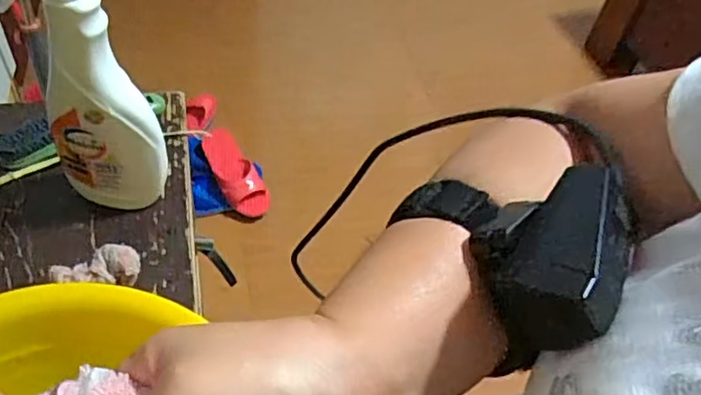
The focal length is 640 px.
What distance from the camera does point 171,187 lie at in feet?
1.89

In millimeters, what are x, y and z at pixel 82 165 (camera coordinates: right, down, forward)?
(-230, -27, 510)

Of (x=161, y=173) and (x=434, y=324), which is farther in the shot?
(x=161, y=173)

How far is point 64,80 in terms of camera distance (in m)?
0.45

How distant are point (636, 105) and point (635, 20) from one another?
1.94m

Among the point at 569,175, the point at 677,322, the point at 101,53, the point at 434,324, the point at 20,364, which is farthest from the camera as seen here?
the point at 101,53

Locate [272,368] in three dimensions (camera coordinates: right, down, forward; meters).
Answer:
(-0.028, 0.057, 0.213)

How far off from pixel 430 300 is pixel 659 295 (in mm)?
71

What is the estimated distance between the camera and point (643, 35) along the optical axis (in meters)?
2.08

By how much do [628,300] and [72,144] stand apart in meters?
0.42

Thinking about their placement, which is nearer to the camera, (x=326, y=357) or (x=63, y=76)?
(x=326, y=357)

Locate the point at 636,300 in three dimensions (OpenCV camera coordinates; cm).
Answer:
(9.1, 3.3, 23.1)

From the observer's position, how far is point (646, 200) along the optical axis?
0.861ft

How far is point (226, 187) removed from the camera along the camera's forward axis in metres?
1.48

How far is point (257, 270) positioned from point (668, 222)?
124.5 centimetres

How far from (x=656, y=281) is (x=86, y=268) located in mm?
394

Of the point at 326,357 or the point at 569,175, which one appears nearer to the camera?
the point at 326,357

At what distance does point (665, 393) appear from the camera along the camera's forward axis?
20.7 cm

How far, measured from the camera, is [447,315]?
9.63 inches

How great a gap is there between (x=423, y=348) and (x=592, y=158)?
0.352ft

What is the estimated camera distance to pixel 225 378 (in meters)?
0.21

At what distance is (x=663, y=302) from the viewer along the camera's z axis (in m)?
0.22

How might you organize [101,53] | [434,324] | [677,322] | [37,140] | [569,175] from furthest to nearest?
1. [37,140]
2. [101,53]
3. [569,175]
4. [434,324]
5. [677,322]
